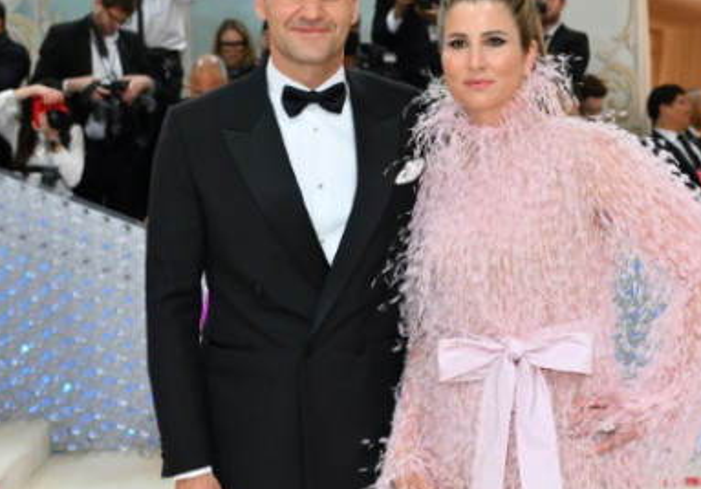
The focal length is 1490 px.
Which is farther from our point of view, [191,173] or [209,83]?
[209,83]

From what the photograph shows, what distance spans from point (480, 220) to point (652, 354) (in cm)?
39

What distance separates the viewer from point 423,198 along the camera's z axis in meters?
2.44

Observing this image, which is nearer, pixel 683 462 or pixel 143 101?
pixel 683 462

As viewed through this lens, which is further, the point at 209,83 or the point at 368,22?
the point at 368,22

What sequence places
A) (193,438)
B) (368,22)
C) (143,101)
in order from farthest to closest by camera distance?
(368,22) > (143,101) > (193,438)

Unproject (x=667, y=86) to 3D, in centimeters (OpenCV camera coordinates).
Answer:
(141, -70, 666)

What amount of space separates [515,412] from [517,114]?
48cm

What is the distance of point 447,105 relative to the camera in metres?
2.47

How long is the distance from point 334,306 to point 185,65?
7956 mm

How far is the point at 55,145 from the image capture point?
7.02 metres

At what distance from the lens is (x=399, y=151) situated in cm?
246

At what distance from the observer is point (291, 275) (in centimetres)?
238

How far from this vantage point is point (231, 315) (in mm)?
2421

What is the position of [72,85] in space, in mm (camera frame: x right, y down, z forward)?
(-1285, -735, 6870)

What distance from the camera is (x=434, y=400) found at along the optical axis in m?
2.45

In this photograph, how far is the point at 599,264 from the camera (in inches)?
95.7

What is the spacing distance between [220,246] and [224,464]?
0.36 meters

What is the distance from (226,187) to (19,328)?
180 inches

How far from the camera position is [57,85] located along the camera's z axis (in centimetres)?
708

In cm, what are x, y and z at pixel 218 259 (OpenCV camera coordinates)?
(-21, 2, 242)

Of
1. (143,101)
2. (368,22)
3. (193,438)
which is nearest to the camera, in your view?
(193,438)

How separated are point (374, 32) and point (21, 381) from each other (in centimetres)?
278
